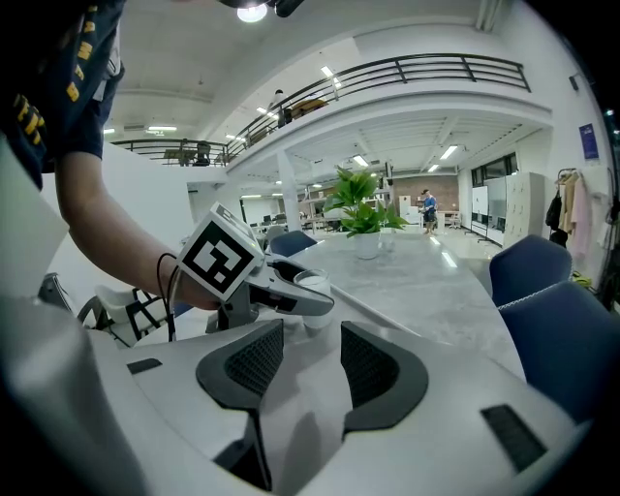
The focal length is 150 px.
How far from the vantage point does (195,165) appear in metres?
3.322

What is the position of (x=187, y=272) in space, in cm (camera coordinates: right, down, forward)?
(-12.1, 2.3, 11.7)

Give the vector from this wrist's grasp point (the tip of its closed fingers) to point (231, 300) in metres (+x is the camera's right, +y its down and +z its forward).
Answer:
(-0.080, 0.003, 0.036)

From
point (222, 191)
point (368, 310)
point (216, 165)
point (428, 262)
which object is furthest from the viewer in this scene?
point (222, 191)

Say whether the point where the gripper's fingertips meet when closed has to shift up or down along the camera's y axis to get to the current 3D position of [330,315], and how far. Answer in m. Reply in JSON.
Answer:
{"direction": "down", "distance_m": 0.060}

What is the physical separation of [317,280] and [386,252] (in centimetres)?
44.5

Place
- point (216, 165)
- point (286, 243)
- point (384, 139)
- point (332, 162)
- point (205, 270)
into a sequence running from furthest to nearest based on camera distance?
point (216, 165)
point (384, 139)
point (332, 162)
point (286, 243)
point (205, 270)

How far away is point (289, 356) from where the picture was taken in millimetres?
177

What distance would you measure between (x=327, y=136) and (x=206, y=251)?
3.191 m

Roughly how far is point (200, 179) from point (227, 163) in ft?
3.583

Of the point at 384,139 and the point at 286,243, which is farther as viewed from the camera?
the point at 384,139

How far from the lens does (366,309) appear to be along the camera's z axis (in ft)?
0.758

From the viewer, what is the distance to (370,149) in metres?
3.374

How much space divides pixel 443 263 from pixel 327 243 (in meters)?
0.583

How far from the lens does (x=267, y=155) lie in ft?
9.947

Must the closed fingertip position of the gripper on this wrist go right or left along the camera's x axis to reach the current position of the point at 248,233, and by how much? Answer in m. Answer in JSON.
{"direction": "left", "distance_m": 0.066}

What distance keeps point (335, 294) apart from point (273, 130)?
425.7cm

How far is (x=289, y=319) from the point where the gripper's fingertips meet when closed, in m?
0.173

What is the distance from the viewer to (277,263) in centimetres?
22.6

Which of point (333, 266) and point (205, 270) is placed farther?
point (333, 266)

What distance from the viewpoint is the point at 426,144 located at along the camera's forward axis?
9.213 feet

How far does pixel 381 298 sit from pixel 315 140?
10.643 ft

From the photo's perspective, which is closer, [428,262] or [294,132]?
[428,262]

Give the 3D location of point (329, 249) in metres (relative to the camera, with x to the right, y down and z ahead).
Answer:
(0.092, 0.001, 0.717)

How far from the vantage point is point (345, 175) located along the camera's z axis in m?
0.443

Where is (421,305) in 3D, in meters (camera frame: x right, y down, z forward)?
(0.217, 0.110, 0.236)

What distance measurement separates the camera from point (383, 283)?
34.5 cm
